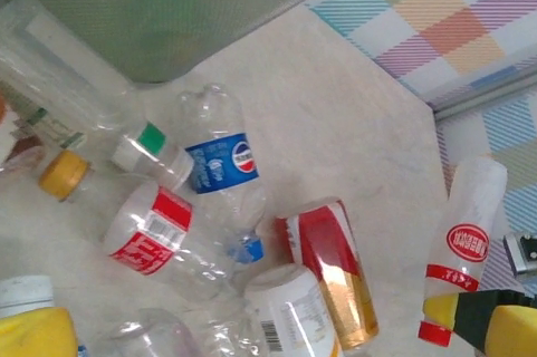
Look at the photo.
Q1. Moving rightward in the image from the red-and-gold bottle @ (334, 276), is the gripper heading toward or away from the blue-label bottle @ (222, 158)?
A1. away from

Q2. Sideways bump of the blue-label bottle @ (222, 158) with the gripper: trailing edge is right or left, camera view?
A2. right

